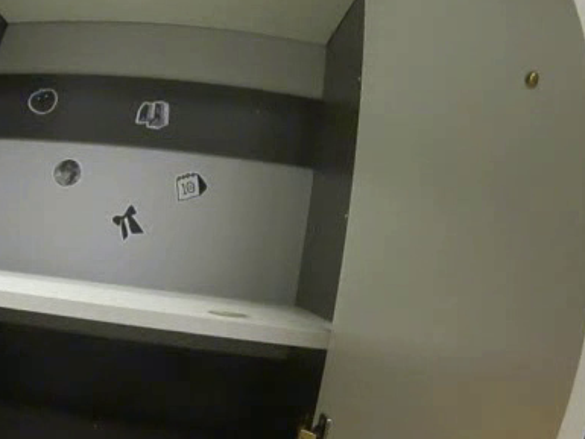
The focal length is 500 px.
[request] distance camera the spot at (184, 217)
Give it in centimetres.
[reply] It's 62.3 cm away.
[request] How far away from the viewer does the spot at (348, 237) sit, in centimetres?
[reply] Maybe 38.9 cm.
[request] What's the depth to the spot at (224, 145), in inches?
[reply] That's 25.3 in.
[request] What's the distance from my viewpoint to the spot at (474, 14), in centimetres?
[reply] 23.0 cm, roughly.
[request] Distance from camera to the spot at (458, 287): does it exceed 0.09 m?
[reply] Yes
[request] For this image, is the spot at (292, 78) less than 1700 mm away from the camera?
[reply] Yes
